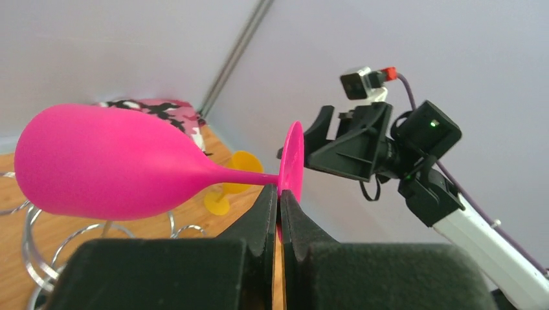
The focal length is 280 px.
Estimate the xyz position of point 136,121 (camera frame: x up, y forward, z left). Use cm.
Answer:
(2.3, 17.6, 9.1)

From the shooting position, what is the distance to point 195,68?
0.814m

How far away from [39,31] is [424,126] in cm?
61.6

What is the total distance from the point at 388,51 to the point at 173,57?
0.541m

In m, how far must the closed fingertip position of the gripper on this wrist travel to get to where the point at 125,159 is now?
0.091

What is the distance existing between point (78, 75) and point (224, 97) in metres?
0.461

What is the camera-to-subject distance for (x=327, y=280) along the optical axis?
3.2 centimetres

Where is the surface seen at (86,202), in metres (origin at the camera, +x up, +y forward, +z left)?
(-0.026, 0.164, 0.114)

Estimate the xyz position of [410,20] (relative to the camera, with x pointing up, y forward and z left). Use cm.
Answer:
(31.9, 64.4, -30.5)

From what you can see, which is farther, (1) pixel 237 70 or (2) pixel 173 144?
(1) pixel 237 70

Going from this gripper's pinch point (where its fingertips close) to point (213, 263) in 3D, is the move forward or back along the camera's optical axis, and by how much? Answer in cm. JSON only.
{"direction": "back", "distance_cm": 11.7}

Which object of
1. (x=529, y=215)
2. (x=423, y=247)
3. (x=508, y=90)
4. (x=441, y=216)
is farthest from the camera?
(x=529, y=215)

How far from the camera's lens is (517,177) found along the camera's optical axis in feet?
2.061

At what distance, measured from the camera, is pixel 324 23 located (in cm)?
73.7

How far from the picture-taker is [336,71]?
29.77 inches

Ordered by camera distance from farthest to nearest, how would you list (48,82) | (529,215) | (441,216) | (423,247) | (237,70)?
(237,70) > (529,215) > (48,82) > (441,216) > (423,247)

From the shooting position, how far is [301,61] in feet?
2.612

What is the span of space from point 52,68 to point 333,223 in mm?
802

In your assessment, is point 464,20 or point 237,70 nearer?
point 464,20

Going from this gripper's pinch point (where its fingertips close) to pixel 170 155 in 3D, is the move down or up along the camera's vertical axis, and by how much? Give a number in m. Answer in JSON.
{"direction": "up", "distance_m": 0.020}

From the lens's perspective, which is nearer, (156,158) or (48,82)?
(156,158)

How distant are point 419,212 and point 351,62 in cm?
46.5

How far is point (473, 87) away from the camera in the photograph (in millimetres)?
622

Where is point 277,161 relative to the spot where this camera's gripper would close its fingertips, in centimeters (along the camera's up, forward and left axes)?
(0.6, 77.7, 0.6)

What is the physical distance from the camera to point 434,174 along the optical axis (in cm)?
41.4

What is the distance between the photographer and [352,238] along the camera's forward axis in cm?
87.9

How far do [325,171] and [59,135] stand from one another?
249 mm
